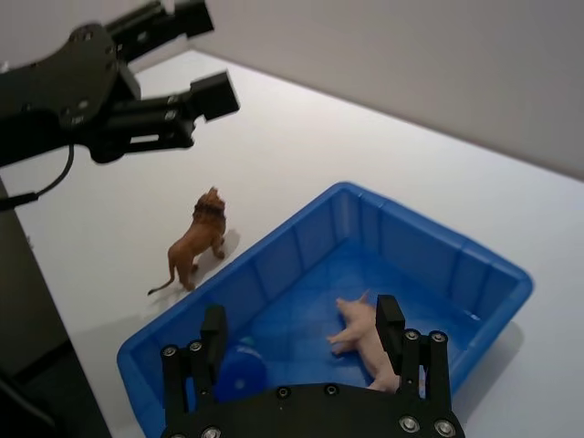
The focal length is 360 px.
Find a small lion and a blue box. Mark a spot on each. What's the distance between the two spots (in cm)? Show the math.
Small lion: pixel (205, 233), depth ≈ 36.0 cm
Blue box: pixel (353, 241), depth ≈ 37.1 cm
Gap in the image plane ≈ 15.0 cm
Depth gap = 37.1 - 36.0 = 1.1 cm
Distance = √(gap in the image plane² + depth gap²) = √(15.0² + 1.1²) = 15.0 cm
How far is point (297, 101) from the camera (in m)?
0.601
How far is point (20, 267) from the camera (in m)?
0.844
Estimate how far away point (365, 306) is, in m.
0.293
